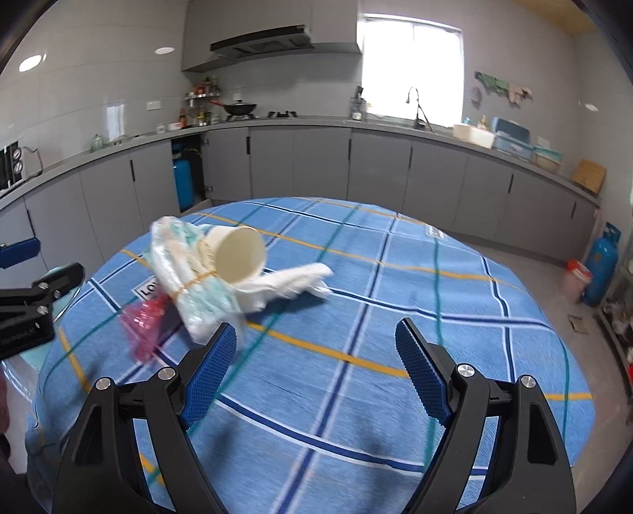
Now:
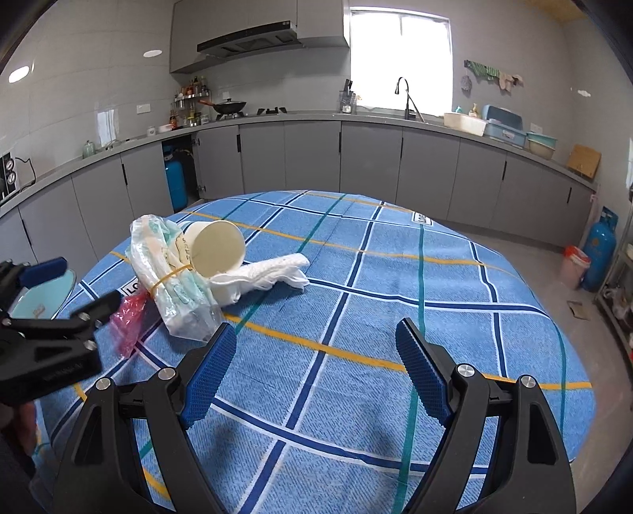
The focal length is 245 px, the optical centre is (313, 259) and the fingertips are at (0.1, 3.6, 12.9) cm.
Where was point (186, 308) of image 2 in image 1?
[211, 315]
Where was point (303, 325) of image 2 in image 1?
[327, 335]
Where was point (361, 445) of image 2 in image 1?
[388, 451]
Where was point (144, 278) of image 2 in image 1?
[166, 282]
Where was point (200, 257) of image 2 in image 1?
[223, 262]
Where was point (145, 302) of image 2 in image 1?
[165, 307]
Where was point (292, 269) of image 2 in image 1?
[316, 279]
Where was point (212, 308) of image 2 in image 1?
[237, 316]
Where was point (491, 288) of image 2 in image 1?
[502, 302]
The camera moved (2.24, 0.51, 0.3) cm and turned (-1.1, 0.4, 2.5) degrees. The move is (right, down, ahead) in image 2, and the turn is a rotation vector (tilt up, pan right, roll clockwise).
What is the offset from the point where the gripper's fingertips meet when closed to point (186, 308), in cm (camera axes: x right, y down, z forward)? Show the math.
Match in image 1: (211, 315)
Lens distortion: too large to triangulate
Depth by eye ≈ 17.3 cm
Right of the camera ≈ -10.0 cm
Down from the camera ≈ 3.9 cm
Offset = (right, down, depth) - fingertips = (-10.0, 3.9, 17.3) - (0.1, 3.6, 12.9) = (-10.1, 0.3, 4.4) cm
Between the fingers? no
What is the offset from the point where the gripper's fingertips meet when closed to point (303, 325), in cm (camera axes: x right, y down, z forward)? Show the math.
Match in image 1: (327, 335)
Lens distortion: small
Corrected for the turn = (327, 335) rotated by (1.1, -0.4, -2.5) degrees = (328, 329)
Shift in x = 328 - 303 = 25 px
Pixels from centre = 328 - 313 = 15 px
Depth = (focal length * move right - pixels from centre * move ahead) / shift = (245 * 2.24 - 15 * 0.3) / 25 = (548.8 - 4.5) / 25 = 544.3 / 25 = 21.8 cm
Right of the camera = (x - centre x) * depth / focal length = (303 - 313) * 21.8 / 245 = -0.9 cm
Down from the camera = (y - centre y) * depth / focal length = (325 - 259) * 21.8 / 245 = 5.9 cm
Offset = (right, down, depth) - fingertips = (-0.9, 5.9, 21.8) - (0.1, 3.6, 12.9) = (-1.0, 2.3, 8.9) cm
Between the fingers? no
